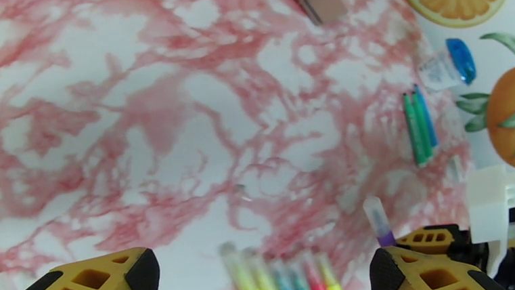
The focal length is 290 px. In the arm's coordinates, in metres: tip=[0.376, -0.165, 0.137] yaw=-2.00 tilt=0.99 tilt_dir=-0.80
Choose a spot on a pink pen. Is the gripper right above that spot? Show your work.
Pink pen: at (317, 282)
Where the gripper would land: (182, 252)
Error right in the picture ≈ 0.120 m
Error up in the picture ≈ -0.030 m
Picture right, in the arm's axes = (cos(yaw), sin(yaw)) = (cos(-2.00), sin(-2.00)) = (-0.416, -0.909)
Picture up, in the arm's axes = (-sin(yaw), cos(yaw)) = (0.909, -0.416)
Move = error right × picture right + error up × picture up = 0.120 × (-0.416, -0.909) + (-0.030) × (0.909, -0.416) = (-0.077, -0.097) m
Goal = tip + move = (0.376, -0.165) + (-0.077, -0.097) = (0.299, -0.262) m
Distance to move = √((-0.077)² + (-0.097)²) = 0.124 m
Lined up (within 0.02 m)? 0.124 ≥ 0.02, so no
